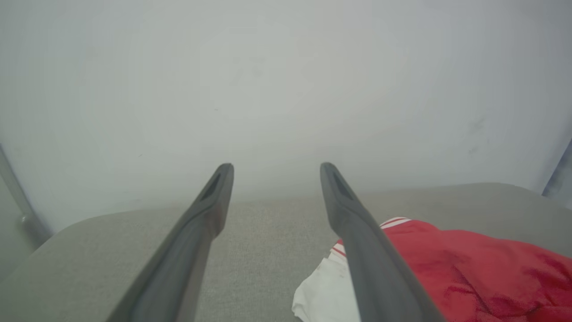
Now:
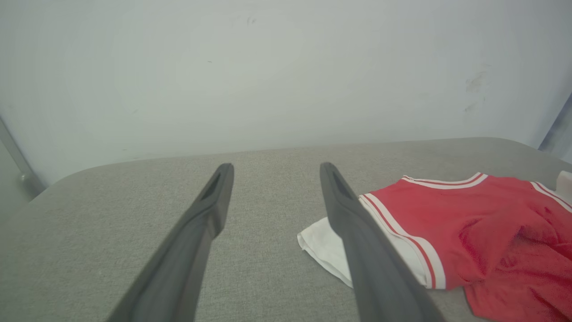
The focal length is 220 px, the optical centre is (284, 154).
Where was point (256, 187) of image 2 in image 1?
[259, 252]
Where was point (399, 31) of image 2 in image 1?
[400, 81]
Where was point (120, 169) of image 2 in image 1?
[121, 223]
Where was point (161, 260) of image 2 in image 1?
on the gripper
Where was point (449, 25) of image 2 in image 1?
[449, 74]
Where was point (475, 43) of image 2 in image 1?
[475, 90]
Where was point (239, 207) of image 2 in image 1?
[241, 279]
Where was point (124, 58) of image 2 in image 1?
[133, 107]
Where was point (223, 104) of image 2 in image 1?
[227, 150]
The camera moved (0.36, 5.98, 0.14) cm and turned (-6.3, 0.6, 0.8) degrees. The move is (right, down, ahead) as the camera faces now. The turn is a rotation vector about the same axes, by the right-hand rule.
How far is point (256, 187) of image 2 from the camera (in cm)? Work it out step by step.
In image 1: (259, 252)
Lens distortion: small
Without the rotation = (259, 252) rotated by (6.3, -0.6, -0.8) degrees = (259, 225)
Disparity in y = 225 − 187 = 38 px
Pixels from centre = 225 − 154 = 71 px
Depth = (focal length × move down − pixels from centre × move ahead) ÷ disparity = (220 × 5.98 − 71 × 0.14) ÷ 38 = (1315.6 − 9.94) ÷ 38 = 1305.66 ÷ 38 = 34.4 cm
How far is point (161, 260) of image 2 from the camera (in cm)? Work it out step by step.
In image 1: it moves with the camera, so can't triangulate
Depth by eye ≈ 6.0 cm
